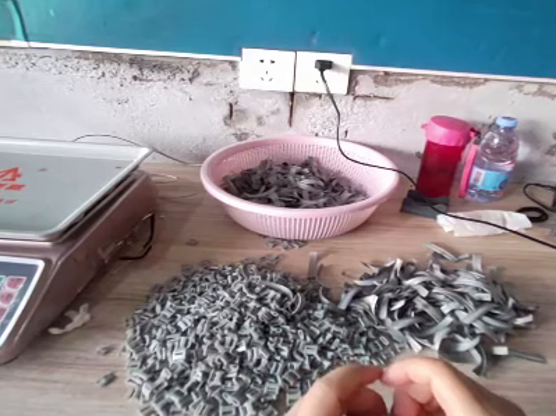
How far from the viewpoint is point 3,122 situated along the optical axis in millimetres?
851

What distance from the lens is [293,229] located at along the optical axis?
630 mm

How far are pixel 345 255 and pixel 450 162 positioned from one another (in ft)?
0.895

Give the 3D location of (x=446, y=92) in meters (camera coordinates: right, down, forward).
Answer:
(0.280, -0.253, 0.671)

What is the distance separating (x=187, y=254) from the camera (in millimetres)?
625

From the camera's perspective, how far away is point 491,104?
677 millimetres

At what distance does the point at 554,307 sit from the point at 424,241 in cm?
19.2

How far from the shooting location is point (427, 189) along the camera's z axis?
2.413 feet

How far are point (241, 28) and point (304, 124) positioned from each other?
0.766 ft

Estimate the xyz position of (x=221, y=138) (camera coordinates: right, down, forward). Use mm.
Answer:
(-102, -169, 805)

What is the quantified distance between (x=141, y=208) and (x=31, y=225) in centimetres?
15.4

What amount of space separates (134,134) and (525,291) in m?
0.706

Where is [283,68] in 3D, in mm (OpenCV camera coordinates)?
(7, -299, 677)

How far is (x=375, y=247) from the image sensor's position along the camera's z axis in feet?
2.040

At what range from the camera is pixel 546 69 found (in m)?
0.622

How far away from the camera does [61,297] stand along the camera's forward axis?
1.673 feet

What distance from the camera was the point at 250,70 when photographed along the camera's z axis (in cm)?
69.1
